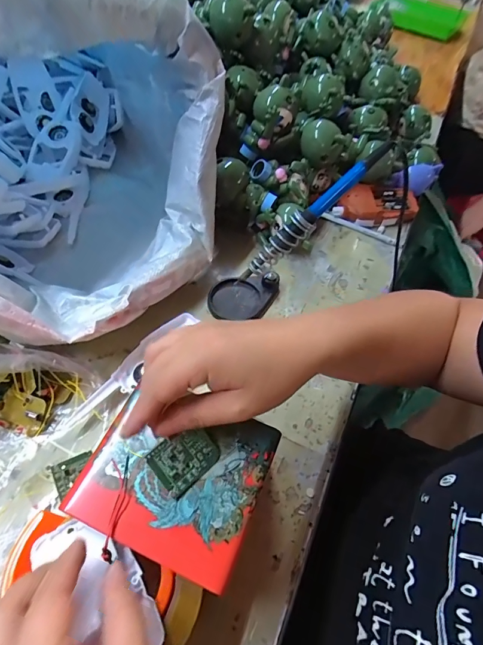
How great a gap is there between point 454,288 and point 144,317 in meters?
0.662

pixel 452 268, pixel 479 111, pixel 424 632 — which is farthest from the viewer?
pixel 479 111

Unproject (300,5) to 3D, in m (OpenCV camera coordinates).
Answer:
(0.107, -0.577, 0.662)

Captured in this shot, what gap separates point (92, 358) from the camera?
397 millimetres

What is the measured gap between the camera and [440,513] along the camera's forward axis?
23.1 cm

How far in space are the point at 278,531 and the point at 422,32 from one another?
1268 mm

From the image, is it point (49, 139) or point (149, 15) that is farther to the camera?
point (49, 139)

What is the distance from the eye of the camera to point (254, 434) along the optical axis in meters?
0.266

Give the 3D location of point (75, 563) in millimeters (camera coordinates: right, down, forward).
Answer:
(-89, 128, 194)

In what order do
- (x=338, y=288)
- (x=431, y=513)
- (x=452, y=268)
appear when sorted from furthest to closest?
(x=452, y=268) → (x=338, y=288) → (x=431, y=513)

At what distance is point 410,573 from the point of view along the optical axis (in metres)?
0.232

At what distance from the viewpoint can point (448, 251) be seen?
2.291ft

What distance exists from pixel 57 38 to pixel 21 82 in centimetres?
23.9

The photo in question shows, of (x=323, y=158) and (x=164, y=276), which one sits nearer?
(x=164, y=276)

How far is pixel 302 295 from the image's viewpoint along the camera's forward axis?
18.26 inches

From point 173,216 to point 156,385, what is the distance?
0.281m

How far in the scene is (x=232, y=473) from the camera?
251 mm

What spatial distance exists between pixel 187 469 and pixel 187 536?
0.039 meters

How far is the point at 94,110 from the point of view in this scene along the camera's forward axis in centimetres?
58.9

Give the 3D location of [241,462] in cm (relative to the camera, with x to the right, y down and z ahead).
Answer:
(0.0, 9.8, 25.5)

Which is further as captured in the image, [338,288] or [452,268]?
[452,268]

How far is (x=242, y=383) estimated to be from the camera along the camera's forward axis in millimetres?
215

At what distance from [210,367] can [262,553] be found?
194 millimetres
